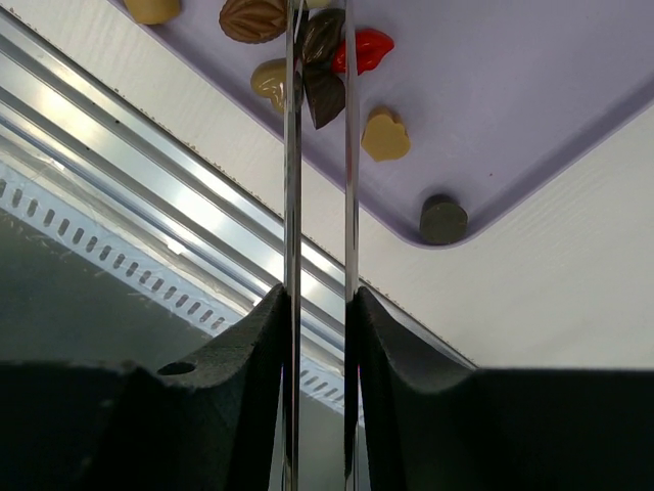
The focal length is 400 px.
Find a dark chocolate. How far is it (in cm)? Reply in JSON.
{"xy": [444, 219], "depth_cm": 23.5}
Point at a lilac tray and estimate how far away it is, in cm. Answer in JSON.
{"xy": [505, 89], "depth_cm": 20.5}
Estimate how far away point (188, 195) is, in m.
0.263
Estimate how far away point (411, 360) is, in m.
0.082
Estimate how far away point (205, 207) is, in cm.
26.6
